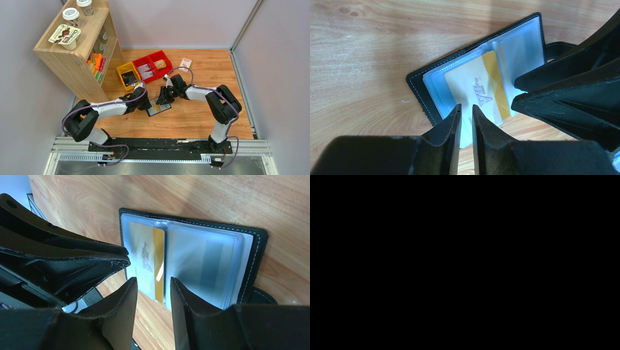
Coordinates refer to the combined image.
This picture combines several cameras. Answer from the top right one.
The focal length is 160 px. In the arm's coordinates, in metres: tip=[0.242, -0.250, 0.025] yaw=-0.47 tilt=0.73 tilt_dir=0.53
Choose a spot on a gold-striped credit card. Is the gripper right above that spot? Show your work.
Gold-striped credit card: pixel (478, 87)
Spot straight below the gripper: (463, 104)
Gap right in the image: about 0.016 m
Gap up in the image: about 0.015 m
Image right, in the arm's axes = (cos(yaw), sin(yaw)) = (cos(-0.47), sin(-0.47)) = (0.892, -0.453)
Image up, in the arm's axes = (-sin(yaw), cos(yaw)) = (0.453, 0.892)
Move = gap right * image right + gap up * image up = 0.016 * (0.892, -0.453) + 0.015 * (0.453, 0.892) = (0.021, 0.006) m
Goal = tip + move = (0.242, -0.250) + (0.021, 0.006) = (0.263, -0.244) m
Length of the move = sqrt(0.021^2 + 0.006^2) = 0.022 m
Lined up (within 0.02 m)? 0.022 >= 0.02, so no
